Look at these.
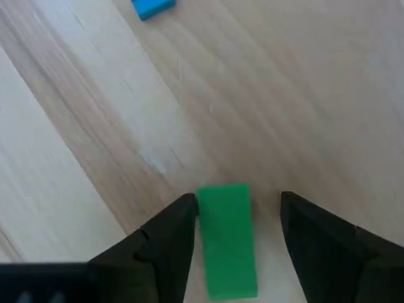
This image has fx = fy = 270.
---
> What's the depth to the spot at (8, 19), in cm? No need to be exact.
About 9 centimeters.
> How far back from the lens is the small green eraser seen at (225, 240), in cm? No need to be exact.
About 9 centimeters.
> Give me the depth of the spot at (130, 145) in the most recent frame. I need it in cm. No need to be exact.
About 9 centimeters.
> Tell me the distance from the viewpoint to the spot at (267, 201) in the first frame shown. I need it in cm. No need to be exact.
About 9 centimeters.
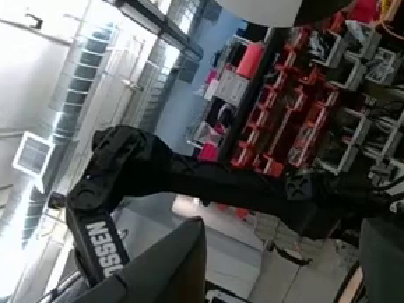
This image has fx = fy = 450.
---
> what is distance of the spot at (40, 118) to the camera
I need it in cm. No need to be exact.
About 416 centimeters.
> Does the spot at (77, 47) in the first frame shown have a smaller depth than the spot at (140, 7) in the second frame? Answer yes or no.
Yes.
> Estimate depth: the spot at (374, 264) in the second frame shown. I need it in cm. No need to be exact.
About 9 centimeters.
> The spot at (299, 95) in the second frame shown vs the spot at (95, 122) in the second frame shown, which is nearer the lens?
The spot at (299, 95) in the second frame shown.
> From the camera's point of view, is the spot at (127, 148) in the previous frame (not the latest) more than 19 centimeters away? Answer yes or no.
No.
